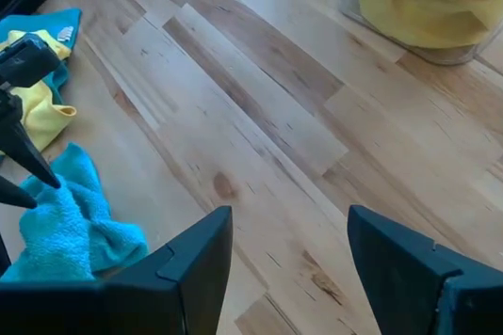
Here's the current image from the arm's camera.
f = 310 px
Q: Is it true that the yellow towel at (428, 21) is anywhere but the left half of the image?
(A) yes
(B) no
A: A
Q: Swinging the camera right or left: which one points it more away from the yellow towel at (428, 21)?
(A) left
(B) right
A: A
